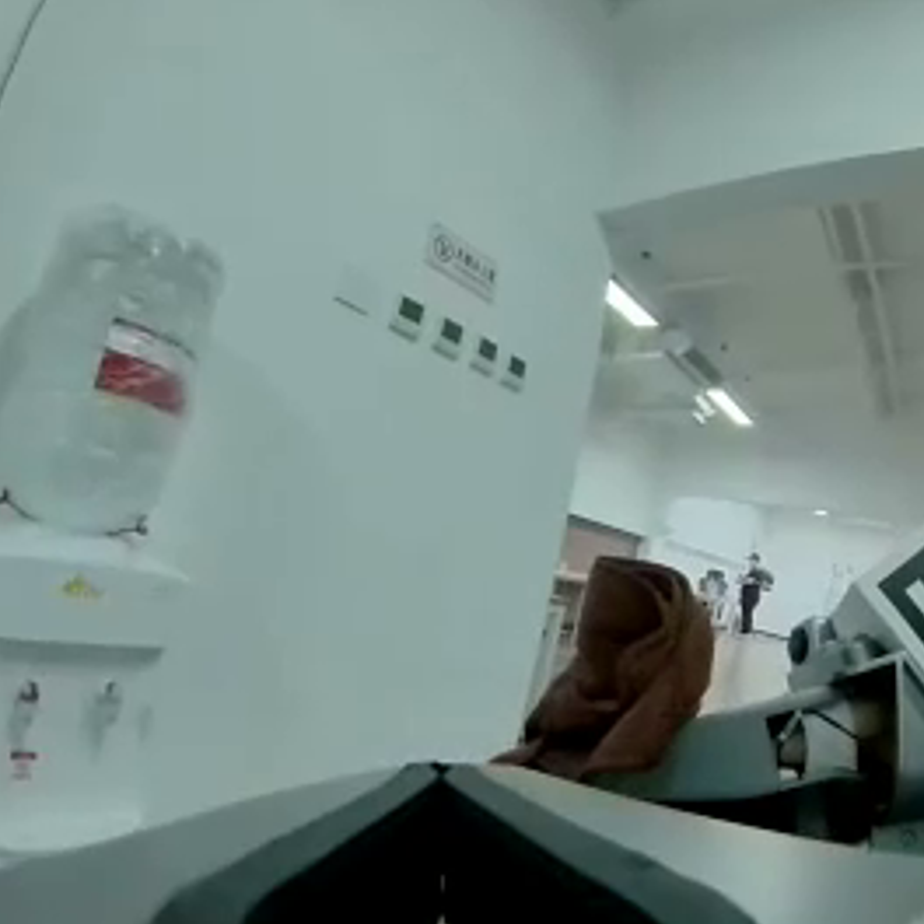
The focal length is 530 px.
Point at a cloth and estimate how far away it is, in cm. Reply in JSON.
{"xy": [638, 673], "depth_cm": 19.3}
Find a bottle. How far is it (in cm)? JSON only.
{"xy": [103, 355], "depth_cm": 59.7}
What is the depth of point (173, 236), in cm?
62.5
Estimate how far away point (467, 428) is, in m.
1.356
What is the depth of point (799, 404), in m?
4.749
